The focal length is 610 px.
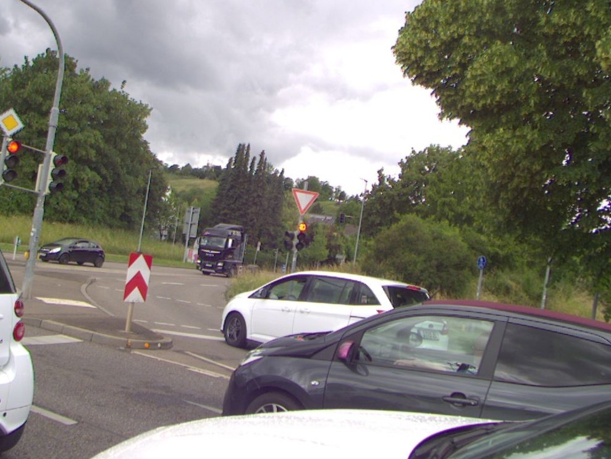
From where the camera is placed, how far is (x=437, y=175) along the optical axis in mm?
43919

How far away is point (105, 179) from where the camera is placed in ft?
213

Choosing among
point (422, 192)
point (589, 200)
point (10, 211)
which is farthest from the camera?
point (10, 211)

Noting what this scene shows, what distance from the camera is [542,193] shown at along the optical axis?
1252 centimetres

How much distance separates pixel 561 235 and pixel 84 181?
49.7 metres

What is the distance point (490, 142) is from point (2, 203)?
50.1 m

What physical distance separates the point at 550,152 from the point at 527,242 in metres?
2.70

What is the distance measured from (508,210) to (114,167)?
175ft

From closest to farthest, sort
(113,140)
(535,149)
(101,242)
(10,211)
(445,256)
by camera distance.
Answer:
1. (535,149)
2. (445,256)
3. (10,211)
4. (101,242)
5. (113,140)

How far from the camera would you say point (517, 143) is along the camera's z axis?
10.5 m

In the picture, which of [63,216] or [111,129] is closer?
[63,216]

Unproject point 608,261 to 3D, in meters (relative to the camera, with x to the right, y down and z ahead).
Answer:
(5.75, 0.62, 12.45)

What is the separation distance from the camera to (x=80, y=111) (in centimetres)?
5499

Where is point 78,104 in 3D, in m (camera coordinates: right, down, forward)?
(-21.58, -11.33, 56.05)

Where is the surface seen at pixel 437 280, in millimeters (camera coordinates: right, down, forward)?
(5605, 2144, 27123)

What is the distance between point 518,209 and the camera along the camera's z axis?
42.9 feet

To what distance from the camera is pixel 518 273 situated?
101 ft

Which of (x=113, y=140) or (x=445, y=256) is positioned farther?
(x=113, y=140)

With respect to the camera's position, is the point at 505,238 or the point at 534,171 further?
the point at 505,238

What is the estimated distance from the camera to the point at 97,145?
5640 cm

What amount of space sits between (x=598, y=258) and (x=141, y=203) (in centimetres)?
5566

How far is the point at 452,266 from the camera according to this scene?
28063 millimetres

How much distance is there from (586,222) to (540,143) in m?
1.95
